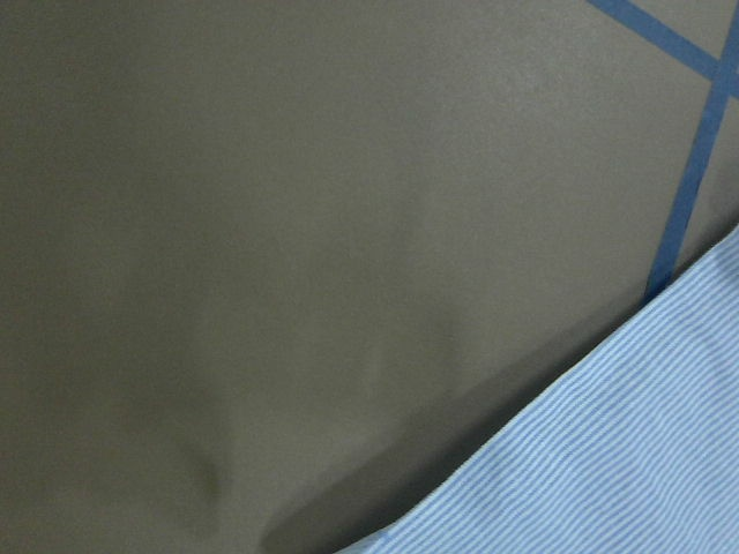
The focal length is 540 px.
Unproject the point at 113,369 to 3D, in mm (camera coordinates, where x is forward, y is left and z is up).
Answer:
(155, 74, -26)

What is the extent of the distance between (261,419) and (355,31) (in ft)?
0.418

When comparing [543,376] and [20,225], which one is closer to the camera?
[20,225]

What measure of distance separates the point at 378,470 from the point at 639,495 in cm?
9.1

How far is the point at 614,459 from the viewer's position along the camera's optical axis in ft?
0.597

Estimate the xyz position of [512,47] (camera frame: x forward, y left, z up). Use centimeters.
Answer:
(18.3, -4.8, 7.9)

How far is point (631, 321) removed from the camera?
0.191 metres

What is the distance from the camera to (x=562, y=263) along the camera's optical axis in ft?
0.623

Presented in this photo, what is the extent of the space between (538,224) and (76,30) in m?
0.156

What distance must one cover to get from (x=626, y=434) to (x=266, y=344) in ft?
0.412

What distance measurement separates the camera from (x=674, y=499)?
189 millimetres

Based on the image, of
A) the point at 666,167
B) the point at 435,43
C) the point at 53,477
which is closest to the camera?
the point at 53,477

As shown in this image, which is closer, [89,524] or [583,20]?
[89,524]

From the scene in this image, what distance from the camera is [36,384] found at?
0.491 feet

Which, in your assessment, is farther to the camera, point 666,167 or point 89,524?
point 666,167

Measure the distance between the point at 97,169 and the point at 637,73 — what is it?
18.8cm

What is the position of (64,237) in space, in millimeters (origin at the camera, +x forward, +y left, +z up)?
(152, 87, 12)

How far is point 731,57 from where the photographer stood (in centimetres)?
21.0

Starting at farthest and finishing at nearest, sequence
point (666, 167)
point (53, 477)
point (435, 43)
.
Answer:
point (666, 167)
point (435, 43)
point (53, 477)

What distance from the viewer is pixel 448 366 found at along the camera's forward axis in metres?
0.181

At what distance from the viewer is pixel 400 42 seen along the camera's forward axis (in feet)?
0.581

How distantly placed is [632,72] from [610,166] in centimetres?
3.7

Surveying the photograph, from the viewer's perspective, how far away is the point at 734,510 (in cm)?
20.1
